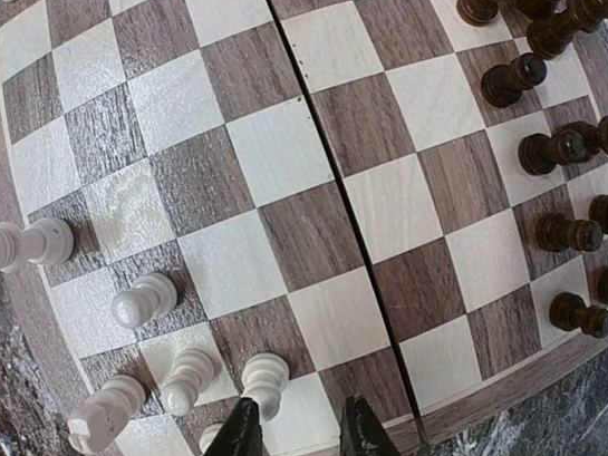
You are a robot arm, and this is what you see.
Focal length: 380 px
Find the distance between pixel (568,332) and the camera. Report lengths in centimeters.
13.2 centimeters
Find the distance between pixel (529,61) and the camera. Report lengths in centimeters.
9.9 centimeters
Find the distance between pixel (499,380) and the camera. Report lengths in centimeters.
13.1 centimeters
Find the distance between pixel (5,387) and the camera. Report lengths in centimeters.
15.4 centimeters
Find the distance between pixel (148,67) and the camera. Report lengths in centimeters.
12.3 centimeters
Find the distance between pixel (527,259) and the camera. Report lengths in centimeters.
12.9 centimeters
